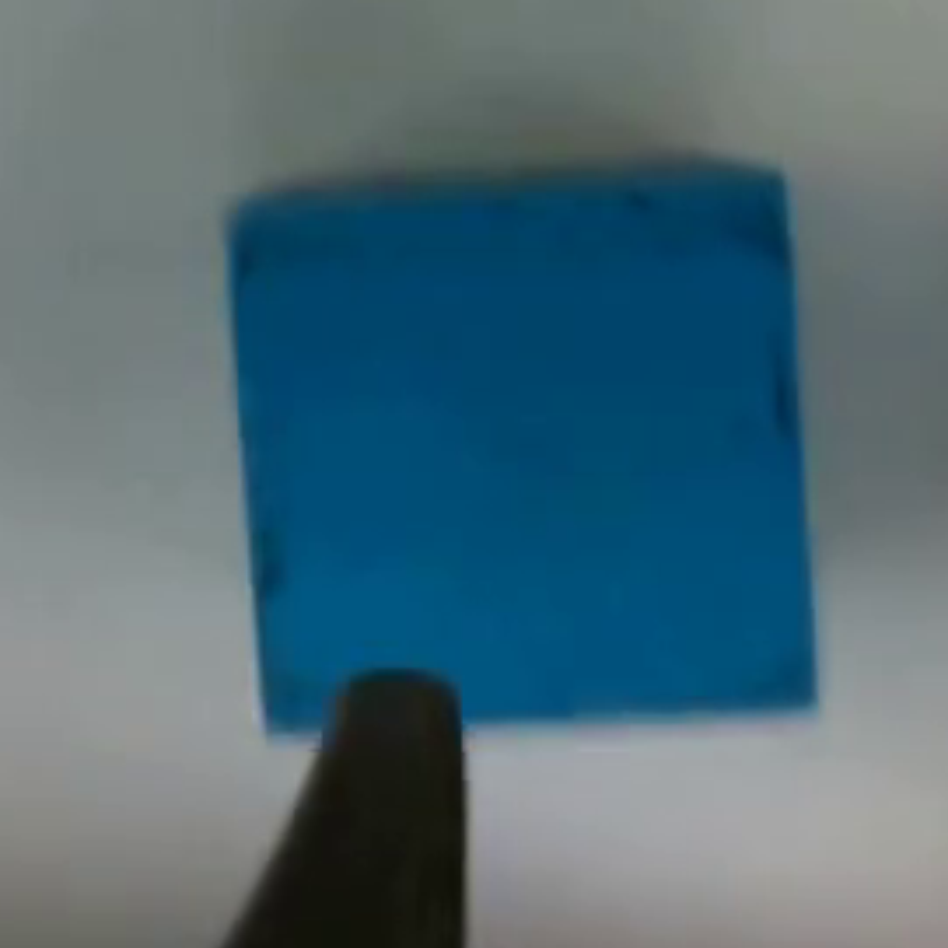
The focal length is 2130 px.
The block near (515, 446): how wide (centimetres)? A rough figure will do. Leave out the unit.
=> 5
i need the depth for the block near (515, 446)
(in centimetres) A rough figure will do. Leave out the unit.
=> 20
